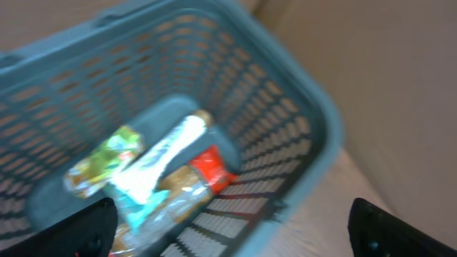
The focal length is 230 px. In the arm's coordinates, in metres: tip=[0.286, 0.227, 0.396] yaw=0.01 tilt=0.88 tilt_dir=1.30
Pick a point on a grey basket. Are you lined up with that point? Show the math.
Grey basket: pixel (170, 57)
Going straight down, the gripper lands at: (164, 217)
Gap right in the image ≈ -0.024 m, ignoring height (the point only appears right of the landing spot because of the viewpoint)
Gap up in the image ≈ 0.252 m
Image right, in the arm's axes = (cos(yaw), sin(yaw)) = (cos(0.01), sin(0.01)) = (1.000, 0.010)
Image up, in the arm's axes = (-sin(yaw), cos(yaw)) = (-0.010, 1.000)
Move = gap right × image right + gap up × image up = -0.024 × (1.000, 0.010) + 0.252 × (-0.010, 1.000) = (-0.027, 0.252) m
New position = tip + move = (0.286, 0.227) + (-0.027, 0.252) = (0.259, 0.479) m
Distance to move = √((-0.027)² + 0.252²) = 0.253 m
Lined up (within 0.02 m)? 0.253 ≥ 0.02, so no
